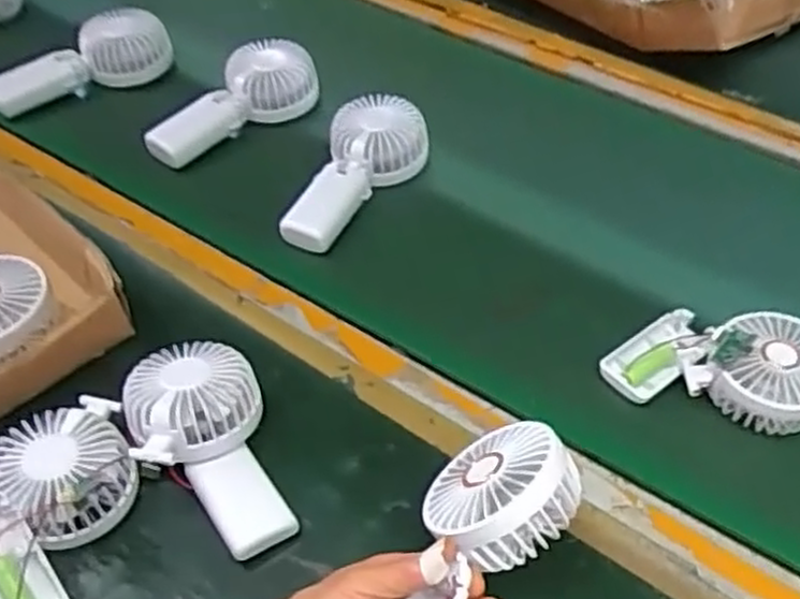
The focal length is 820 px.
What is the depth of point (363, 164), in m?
0.68
